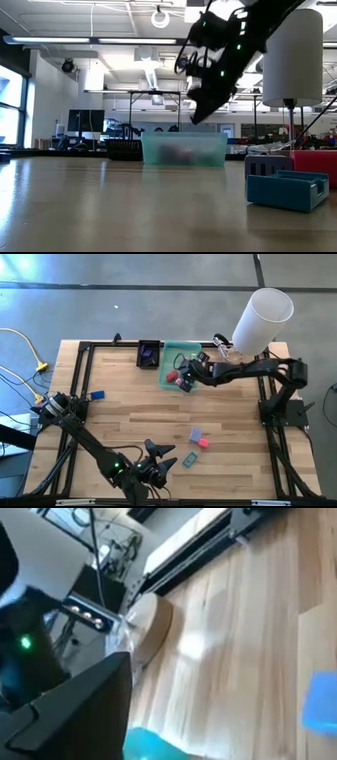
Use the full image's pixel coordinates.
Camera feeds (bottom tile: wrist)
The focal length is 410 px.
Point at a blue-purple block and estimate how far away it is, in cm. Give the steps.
Location: (322, 702)
Opposite edges: (326, 671), (326, 735)
Span in pixels = 735 − 671 = 64 px
Physical span ≈ 4.9 cm
Distance from the camera = focal length × physical span / span in pixels = 410 × 4.9 / 64 = 31.4 cm
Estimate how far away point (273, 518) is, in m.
0.574
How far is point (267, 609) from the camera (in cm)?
48.2
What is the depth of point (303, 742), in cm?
34.4
